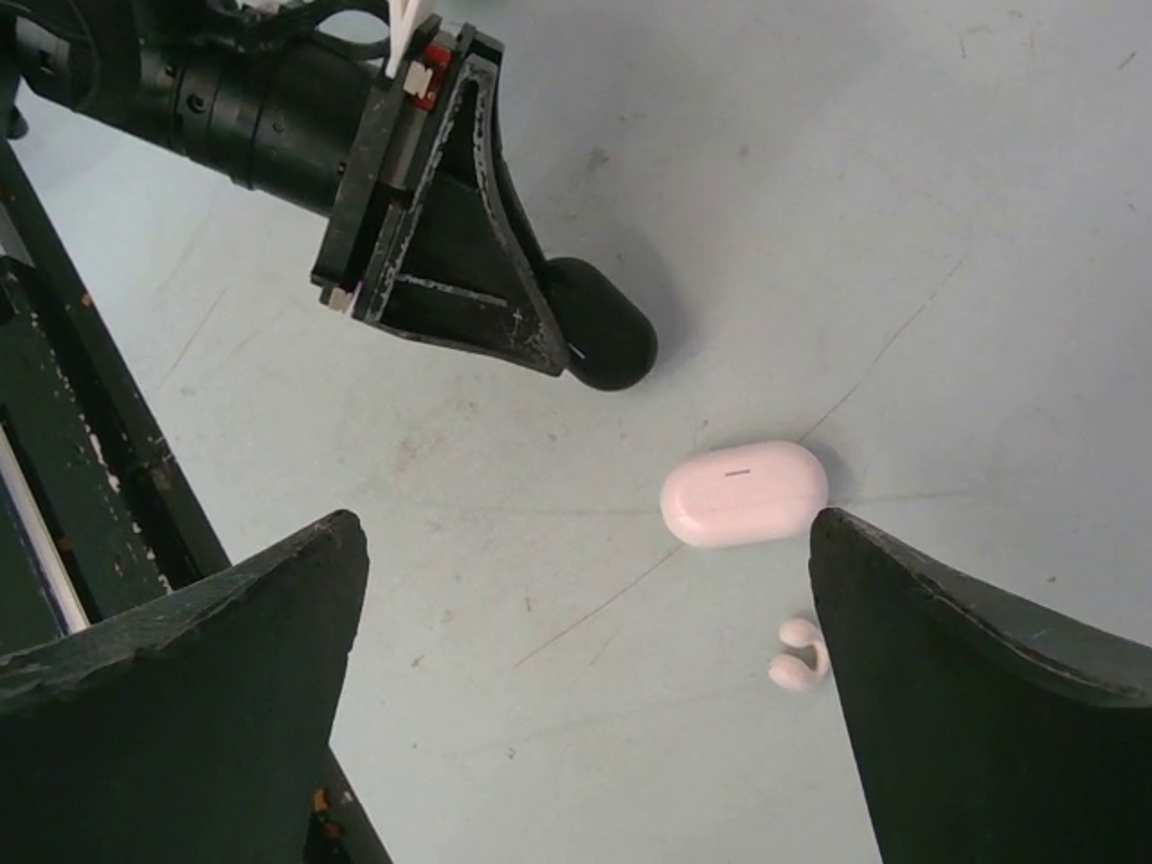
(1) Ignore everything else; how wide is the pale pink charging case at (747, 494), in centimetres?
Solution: 3.8 centimetres
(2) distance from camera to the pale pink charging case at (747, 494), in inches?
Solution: 12.1 inches
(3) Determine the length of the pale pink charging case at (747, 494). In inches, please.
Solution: 2.6 inches
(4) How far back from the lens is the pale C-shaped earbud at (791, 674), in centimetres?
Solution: 30.2 centimetres
